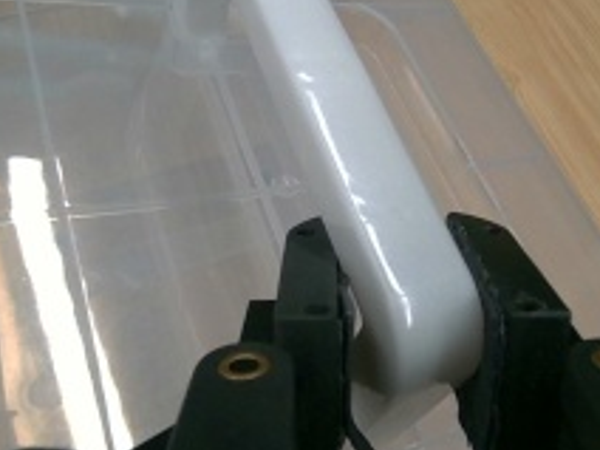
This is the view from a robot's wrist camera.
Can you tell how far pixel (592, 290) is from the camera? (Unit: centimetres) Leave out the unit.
34.7

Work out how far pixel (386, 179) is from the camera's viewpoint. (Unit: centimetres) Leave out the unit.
9.4

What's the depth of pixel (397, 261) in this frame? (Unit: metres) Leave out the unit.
0.087

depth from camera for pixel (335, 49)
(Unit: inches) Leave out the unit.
4.6

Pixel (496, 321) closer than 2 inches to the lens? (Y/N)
N

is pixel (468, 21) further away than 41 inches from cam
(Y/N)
N

